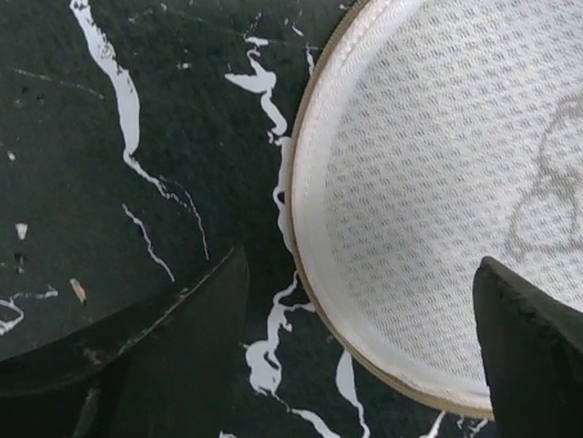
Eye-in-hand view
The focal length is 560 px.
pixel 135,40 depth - 0.154 meters.
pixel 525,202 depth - 0.169 meters.
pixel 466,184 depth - 0.167 meters.
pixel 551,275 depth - 0.177 meters.
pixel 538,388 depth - 0.085 meters.
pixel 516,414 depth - 0.099 meters.
